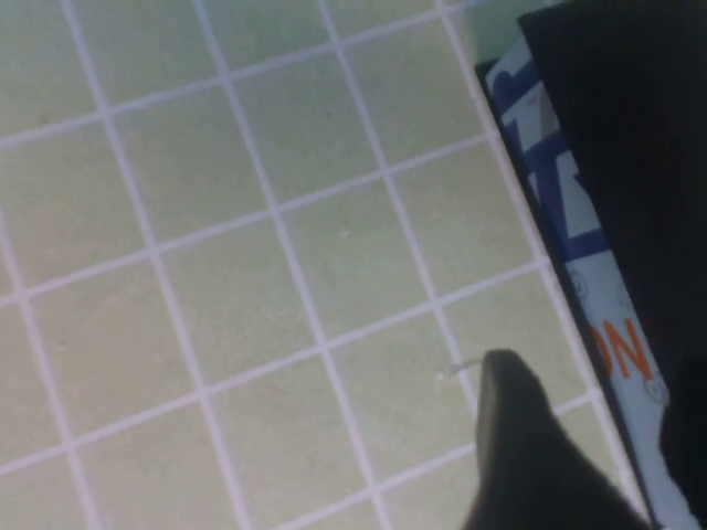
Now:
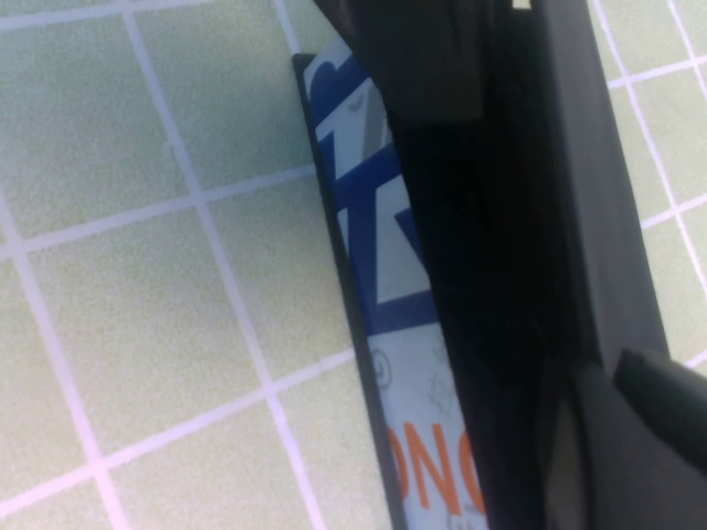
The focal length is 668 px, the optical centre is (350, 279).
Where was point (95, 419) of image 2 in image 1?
[432, 275]
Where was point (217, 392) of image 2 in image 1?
[504, 262]
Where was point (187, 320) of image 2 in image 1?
[484, 215]
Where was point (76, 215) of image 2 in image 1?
[415, 149]
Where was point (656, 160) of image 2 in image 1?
out of view
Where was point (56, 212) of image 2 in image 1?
[404, 147]
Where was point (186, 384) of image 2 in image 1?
[485, 257]
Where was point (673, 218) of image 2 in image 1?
out of view
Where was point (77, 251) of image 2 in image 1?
[417, 171]
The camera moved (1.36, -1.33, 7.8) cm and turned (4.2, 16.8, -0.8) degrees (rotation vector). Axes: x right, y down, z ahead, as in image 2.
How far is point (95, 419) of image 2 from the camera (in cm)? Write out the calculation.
Same point in image 1: (432, 275)
Lens distortion: small
Corrected for the turn = (432, 275) rotated by (-4.2, -16.8, 0.8) degrees = (234, 324)
Shift in x = 234 - 95 = 139 px
Pixels from centre = 234 - 350 = -116 px
Depth = (focal length × move right - pixels from centre × move ahead) / shift = (668 × 1.36 - (-116) × 7.8) / 139 = (908.48 - (-904.8)) / 139 = 1813.28 / 139 = 13.0 cm
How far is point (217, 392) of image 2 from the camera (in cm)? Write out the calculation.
Same point in image 1: (504, 262)
Lens distortion: small
Corrected for the turn = (504, 262) rotated by (-4.2, -16.8, 0.8) degrees = (305, 312)
Shift in x = 305 - 217 = 88 px
Pixels from centre = 305 - 350 = -45 px
Depth = (focal length × move right - pixels from centre × move ahead) / shift = (668 × 1.36 - (-45) × 7.8) / 88 = (908.48 - (-351)) / 88 = 1259.48 / 88 = 14.3 cm
